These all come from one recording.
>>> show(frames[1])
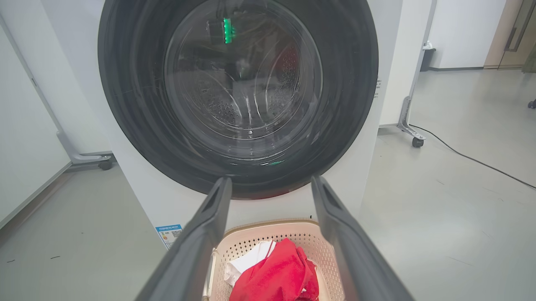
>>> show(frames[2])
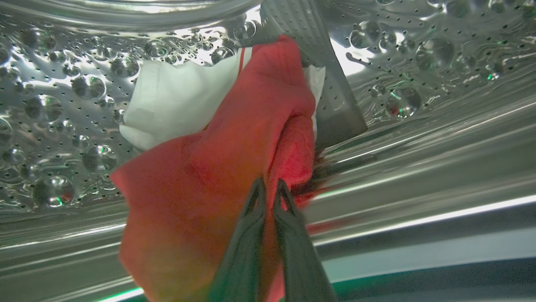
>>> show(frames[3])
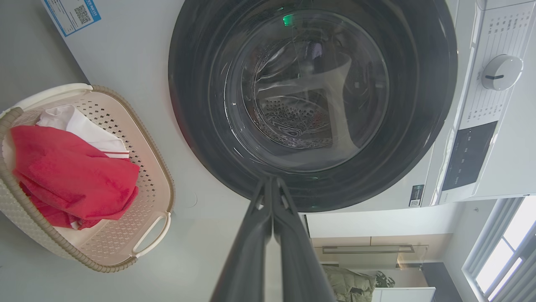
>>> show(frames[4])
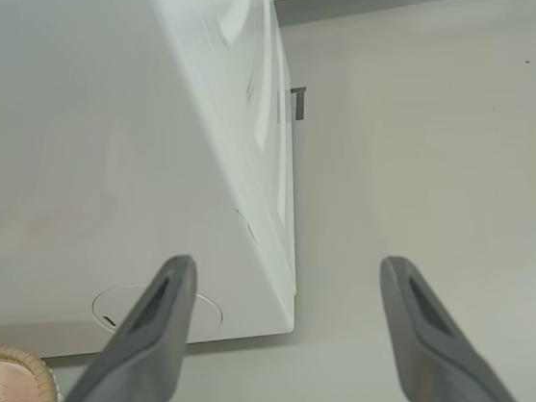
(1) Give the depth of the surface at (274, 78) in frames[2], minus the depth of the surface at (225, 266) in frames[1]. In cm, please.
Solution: -32.1 cm.
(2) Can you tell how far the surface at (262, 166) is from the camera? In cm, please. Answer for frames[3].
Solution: 41.4 cm.
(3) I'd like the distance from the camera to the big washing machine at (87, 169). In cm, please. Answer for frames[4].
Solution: 25.9 cm.
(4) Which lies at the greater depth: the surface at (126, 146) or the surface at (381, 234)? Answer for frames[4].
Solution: The surface at (381, 234).
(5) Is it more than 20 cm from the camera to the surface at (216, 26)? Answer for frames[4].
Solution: Yes.
